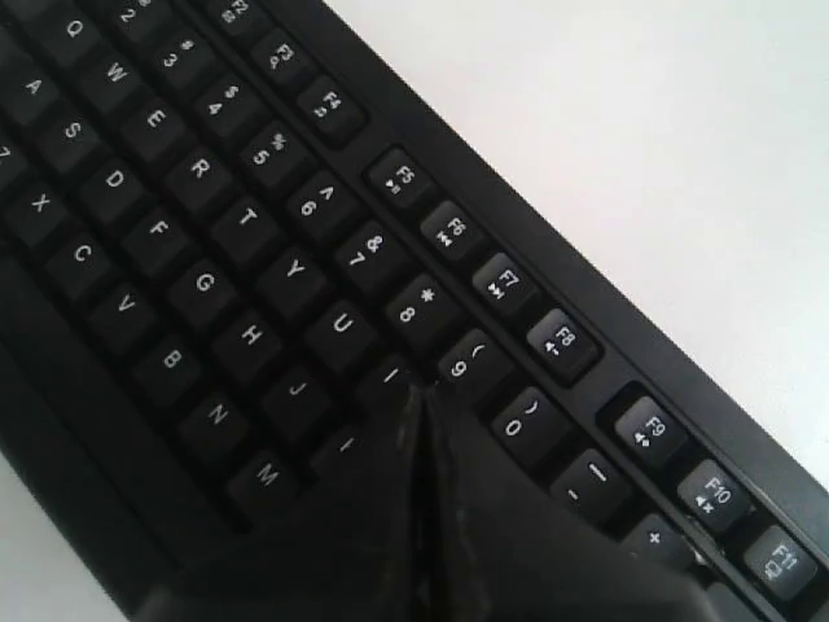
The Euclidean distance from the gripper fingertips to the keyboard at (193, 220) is 9 cm.
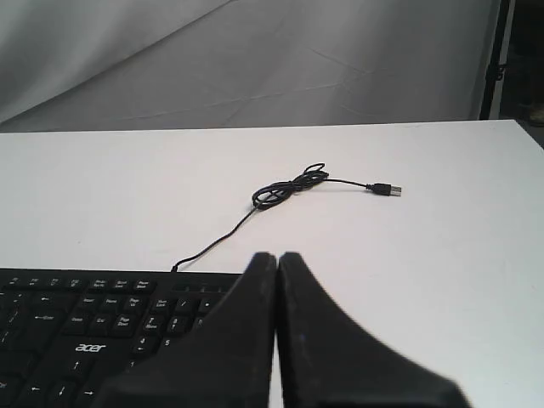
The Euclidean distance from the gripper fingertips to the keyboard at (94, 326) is 26 cm.
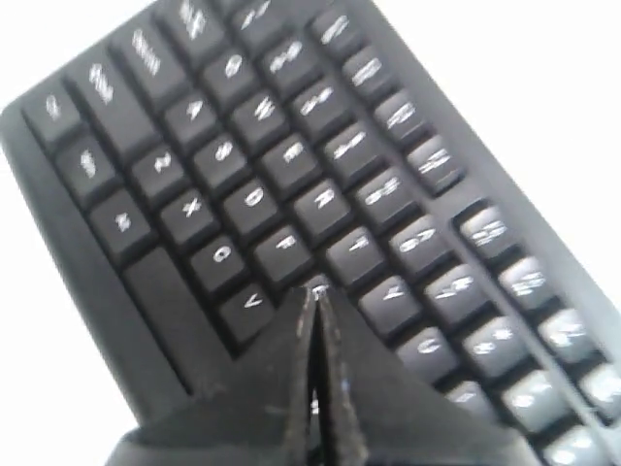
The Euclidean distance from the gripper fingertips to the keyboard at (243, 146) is 8 cm.
